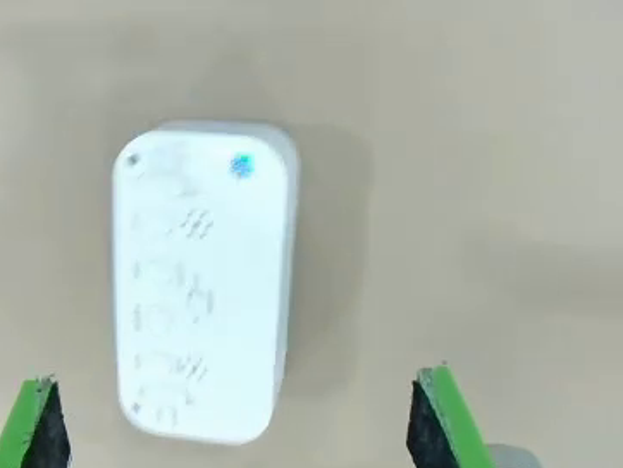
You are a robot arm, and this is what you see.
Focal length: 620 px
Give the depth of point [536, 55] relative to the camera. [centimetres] 26.4
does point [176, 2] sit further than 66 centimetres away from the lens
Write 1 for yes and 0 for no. 0
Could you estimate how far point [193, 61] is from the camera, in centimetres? 27.4
